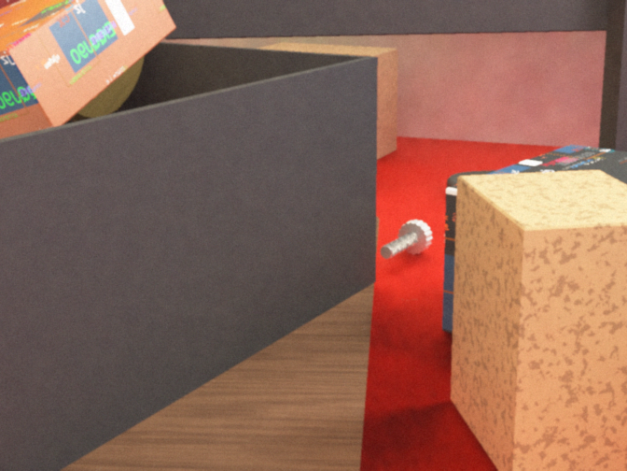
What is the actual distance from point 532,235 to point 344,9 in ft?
1.14

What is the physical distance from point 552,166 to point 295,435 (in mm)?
206

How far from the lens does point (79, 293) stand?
384 millimetres

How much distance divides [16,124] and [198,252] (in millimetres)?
86

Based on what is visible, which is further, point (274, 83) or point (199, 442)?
point (274, 83)

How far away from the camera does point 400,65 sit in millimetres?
958

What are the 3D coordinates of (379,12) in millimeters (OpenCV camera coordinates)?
(40, -136, 664)

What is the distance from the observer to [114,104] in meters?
0.58

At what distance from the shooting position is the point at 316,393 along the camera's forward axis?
44.7cm

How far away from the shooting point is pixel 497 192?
1.276 feet

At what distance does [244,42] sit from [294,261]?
53.2 centimetres

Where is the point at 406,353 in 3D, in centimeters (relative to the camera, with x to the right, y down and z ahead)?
(4.2, 5.3, 48.9)

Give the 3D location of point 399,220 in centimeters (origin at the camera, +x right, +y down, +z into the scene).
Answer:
(5.6, -1.0, 70.5)

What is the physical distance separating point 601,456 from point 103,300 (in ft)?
0.60

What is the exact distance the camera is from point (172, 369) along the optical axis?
43.7 cm

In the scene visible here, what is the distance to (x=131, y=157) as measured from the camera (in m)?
0.40

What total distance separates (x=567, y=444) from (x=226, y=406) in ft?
0.46

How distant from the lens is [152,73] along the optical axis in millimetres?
622

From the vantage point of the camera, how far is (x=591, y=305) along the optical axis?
355mm
